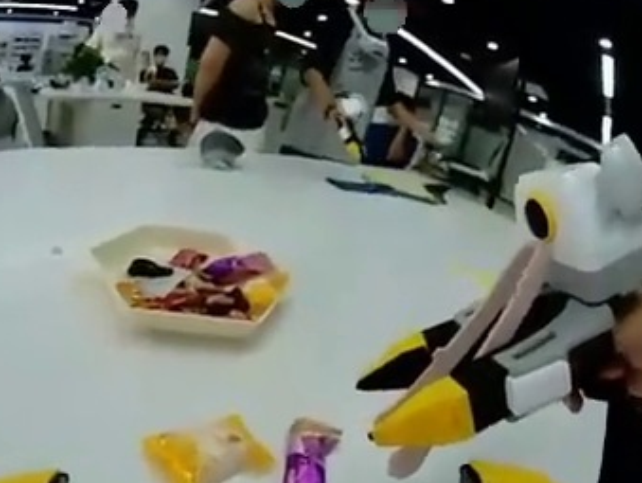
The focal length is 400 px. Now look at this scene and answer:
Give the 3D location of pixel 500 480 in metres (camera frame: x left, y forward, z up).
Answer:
(-0.053, 0.089, -0.063)

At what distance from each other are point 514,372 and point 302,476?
146mm

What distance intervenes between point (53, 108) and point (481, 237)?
3120 millimetres

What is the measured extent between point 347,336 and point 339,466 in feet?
0.58

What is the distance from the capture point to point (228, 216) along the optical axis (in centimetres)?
65.8

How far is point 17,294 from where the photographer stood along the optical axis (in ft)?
1.00

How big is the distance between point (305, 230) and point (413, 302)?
0.24m

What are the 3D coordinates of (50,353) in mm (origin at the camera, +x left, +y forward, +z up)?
(213, 256, -85)

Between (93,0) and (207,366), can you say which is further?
(93,0)

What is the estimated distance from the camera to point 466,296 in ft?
2.13

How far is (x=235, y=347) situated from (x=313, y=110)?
1.35 meters

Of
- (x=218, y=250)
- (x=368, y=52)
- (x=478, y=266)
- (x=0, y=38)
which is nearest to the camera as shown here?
(x=218, y=250)

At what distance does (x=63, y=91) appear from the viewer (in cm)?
230.1

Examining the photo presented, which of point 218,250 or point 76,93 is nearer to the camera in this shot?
point 218,250

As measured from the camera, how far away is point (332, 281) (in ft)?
1.77

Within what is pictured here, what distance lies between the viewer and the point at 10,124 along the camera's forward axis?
4.168ft

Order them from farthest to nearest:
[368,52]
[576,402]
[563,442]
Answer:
[368,52] → [563,442] → [576,402]

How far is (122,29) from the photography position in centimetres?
317.0

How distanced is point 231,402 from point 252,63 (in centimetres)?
110.4

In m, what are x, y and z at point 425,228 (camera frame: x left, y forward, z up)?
(-0.263, 0.992, 0.037)

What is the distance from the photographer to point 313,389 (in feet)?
1.07

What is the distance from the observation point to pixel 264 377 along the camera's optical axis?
0.32 m

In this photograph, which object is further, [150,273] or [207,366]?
[150,273]
